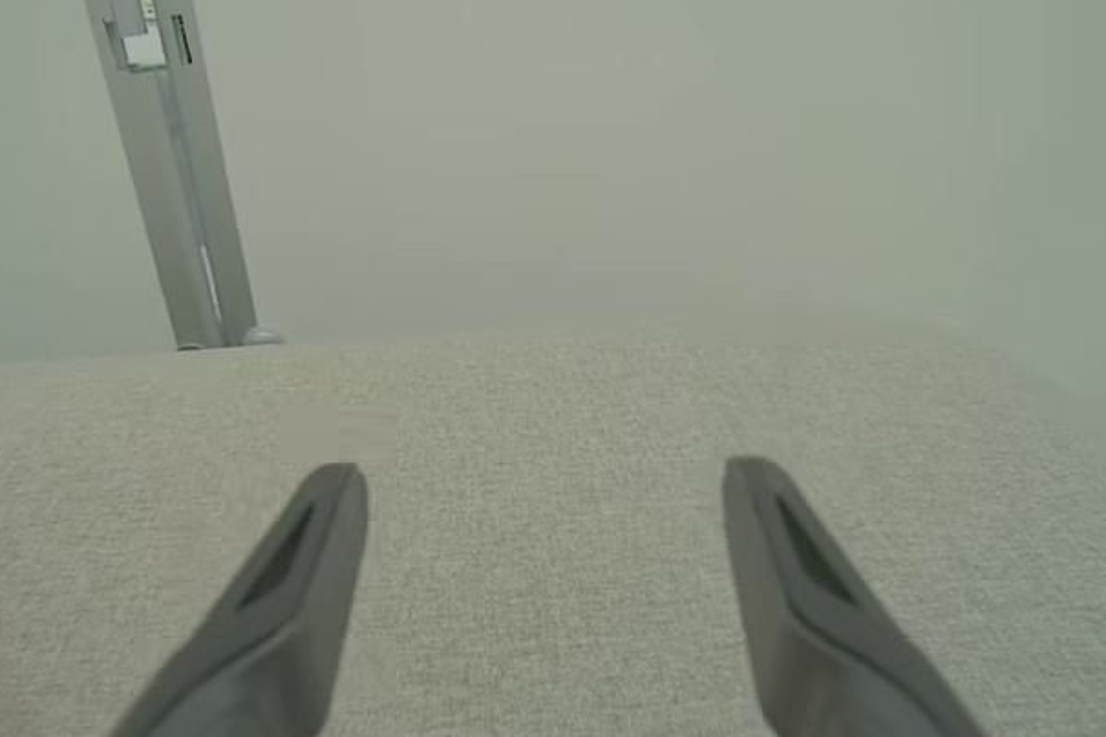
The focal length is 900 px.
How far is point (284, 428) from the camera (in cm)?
39.2
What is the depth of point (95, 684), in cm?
26.2
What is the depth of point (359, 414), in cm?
40.4
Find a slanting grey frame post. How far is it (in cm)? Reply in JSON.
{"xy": [159, 92], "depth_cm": 70.5}
